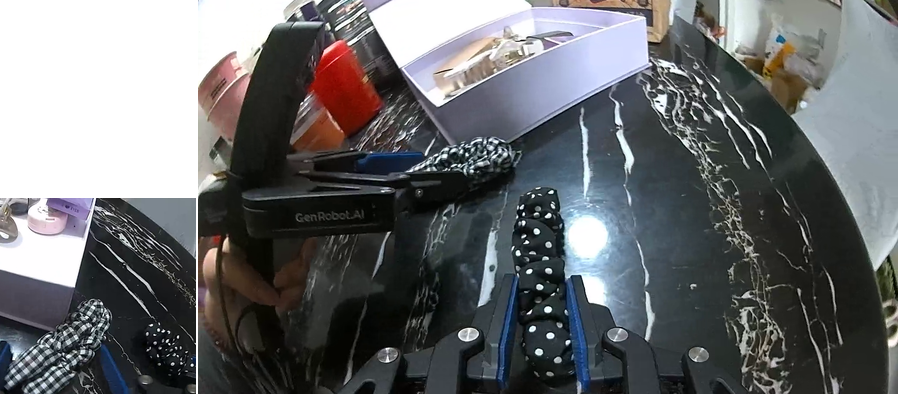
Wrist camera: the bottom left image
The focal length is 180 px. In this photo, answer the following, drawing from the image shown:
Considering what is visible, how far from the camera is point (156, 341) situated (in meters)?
0.141

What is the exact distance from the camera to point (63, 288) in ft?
0.303

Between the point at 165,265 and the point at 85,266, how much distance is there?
12.7cm

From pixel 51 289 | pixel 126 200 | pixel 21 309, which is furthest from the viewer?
pixel 126 200

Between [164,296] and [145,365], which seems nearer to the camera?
[145,365]

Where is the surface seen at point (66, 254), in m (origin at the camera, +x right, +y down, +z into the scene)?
(-0.033, -0.044, 0.185)

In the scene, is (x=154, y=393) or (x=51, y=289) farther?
(x=51, y=289)

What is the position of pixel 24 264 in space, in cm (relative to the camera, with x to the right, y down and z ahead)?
(-7.1, -3.2, 15.9)

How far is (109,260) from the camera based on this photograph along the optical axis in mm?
205

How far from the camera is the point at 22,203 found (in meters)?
0.186

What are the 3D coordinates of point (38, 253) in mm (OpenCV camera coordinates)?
(-61, -45, 173)

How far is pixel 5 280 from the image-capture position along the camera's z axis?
9.2 cm

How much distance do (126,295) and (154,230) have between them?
0.189 m

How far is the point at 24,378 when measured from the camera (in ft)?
0.302

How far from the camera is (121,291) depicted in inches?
7.24

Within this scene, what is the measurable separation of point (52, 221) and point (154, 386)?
7.18 inches

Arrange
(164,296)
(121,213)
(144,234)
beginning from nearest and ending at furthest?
1. (164,296)
2. (144,234)
3. (121,213)

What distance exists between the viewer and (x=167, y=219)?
708mm

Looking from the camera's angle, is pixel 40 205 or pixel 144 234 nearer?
pixel 40 205

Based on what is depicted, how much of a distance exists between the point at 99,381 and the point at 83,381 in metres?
0.013

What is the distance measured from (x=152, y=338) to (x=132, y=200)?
78.8cm

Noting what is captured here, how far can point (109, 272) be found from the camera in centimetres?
19.4

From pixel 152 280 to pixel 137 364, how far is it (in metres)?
0.107
